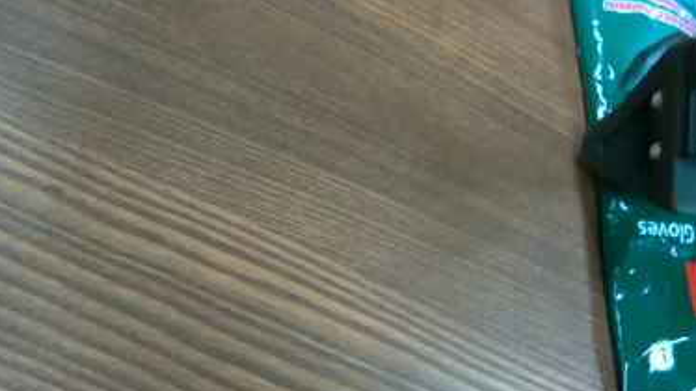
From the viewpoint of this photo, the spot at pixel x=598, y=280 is 31.9cm away.
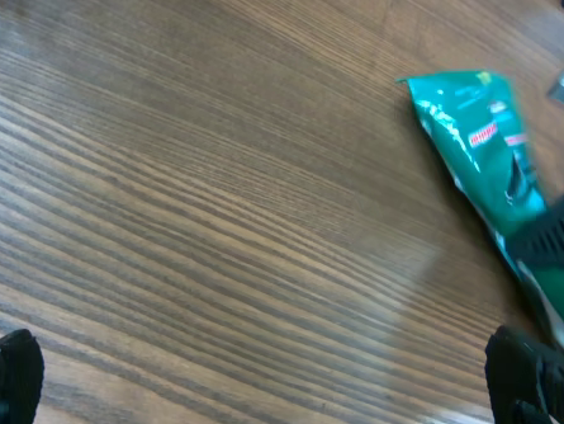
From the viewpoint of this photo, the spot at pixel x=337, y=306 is 25.1cm away.
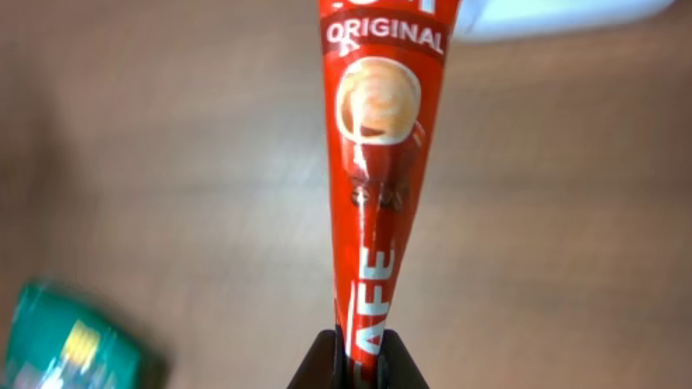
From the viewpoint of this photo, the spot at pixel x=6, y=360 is 31.9cm away.
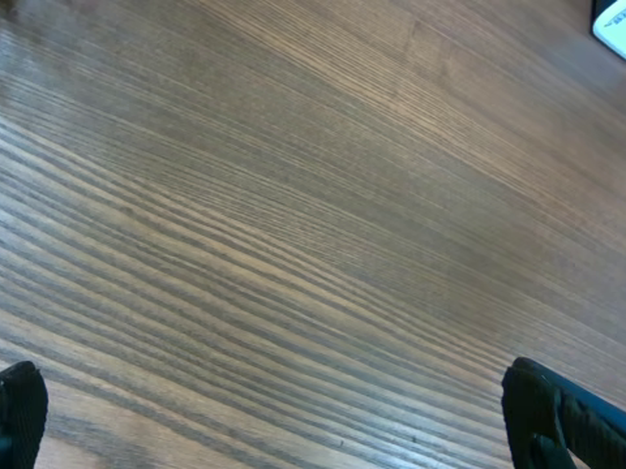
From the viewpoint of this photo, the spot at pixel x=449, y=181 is 31.5cm away.
